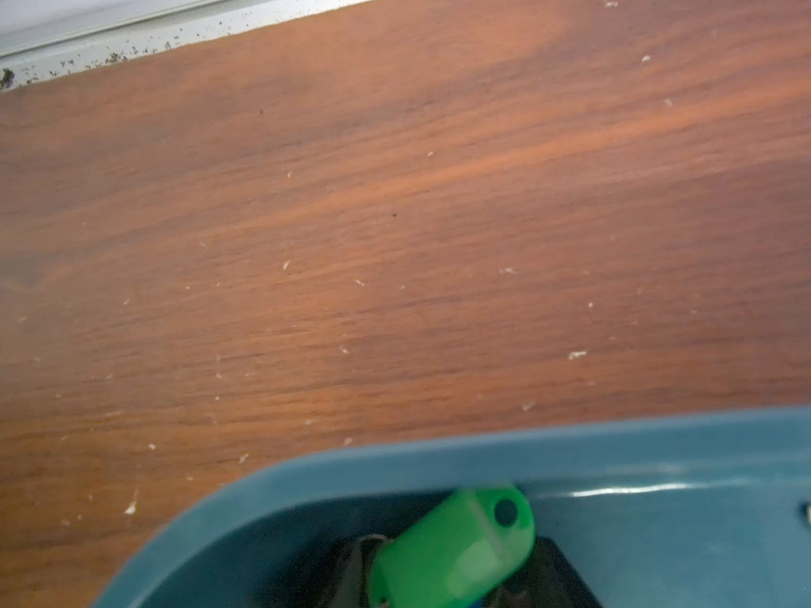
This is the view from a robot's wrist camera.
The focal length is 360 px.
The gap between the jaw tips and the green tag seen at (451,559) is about 14mm.
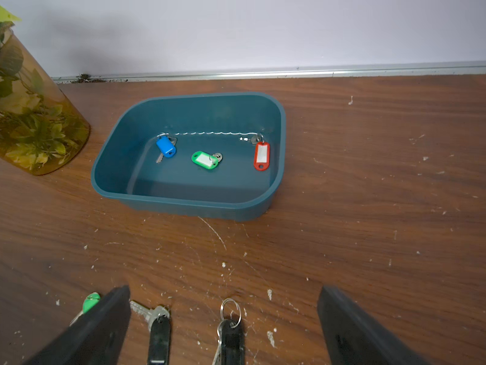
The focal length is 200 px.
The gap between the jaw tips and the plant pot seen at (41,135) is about 427mm.
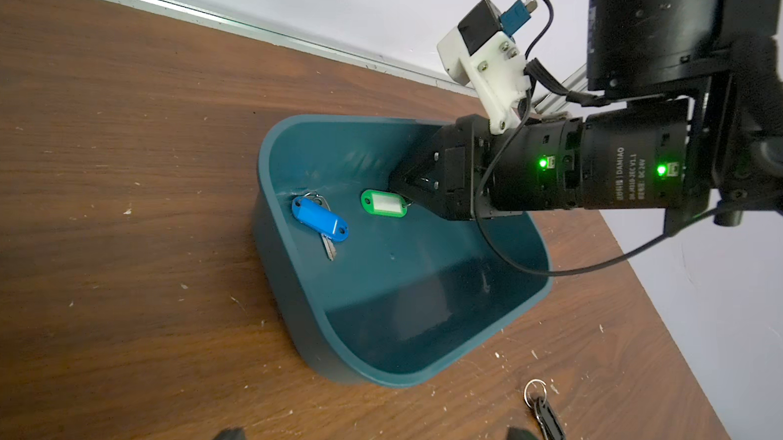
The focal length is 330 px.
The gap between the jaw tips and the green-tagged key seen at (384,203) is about 229mm.
